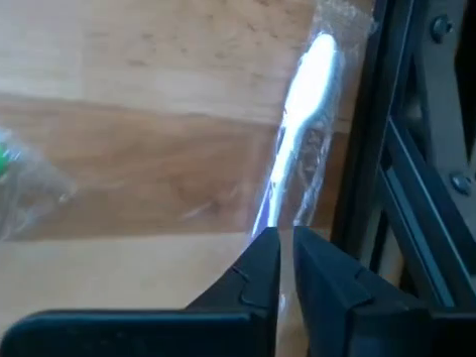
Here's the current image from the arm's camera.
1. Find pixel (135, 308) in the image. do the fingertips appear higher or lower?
higher
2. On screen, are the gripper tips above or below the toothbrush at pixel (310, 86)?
below
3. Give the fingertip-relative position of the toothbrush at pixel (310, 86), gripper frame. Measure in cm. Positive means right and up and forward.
[0.7, 4.6, 2.5]
